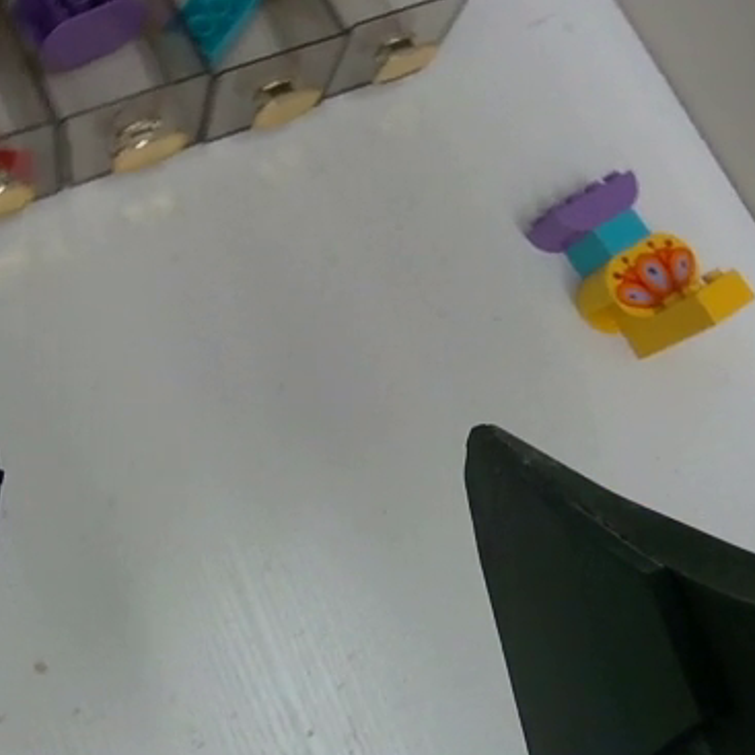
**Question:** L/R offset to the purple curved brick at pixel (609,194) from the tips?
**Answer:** 20 centimetres to the right

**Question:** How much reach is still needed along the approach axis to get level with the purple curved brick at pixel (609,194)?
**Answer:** 28 centimetres

